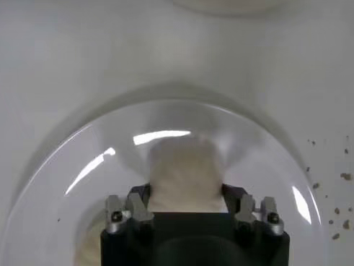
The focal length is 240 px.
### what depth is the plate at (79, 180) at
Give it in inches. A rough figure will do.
about 9 inches

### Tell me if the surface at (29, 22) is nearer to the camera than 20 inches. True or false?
true

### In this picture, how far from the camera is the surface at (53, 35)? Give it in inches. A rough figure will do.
about 9 inches

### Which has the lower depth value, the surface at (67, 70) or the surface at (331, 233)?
the surface at (67, 70)

